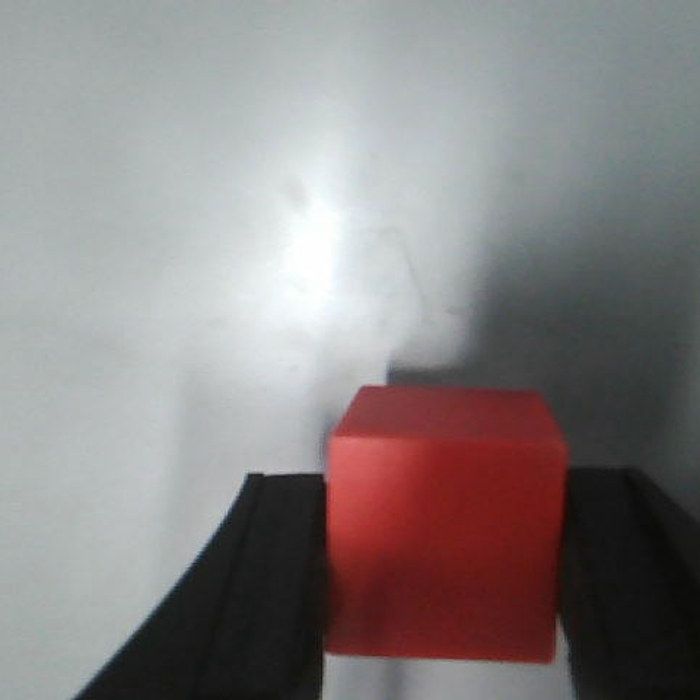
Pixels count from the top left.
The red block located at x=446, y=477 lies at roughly four inches from the camera.
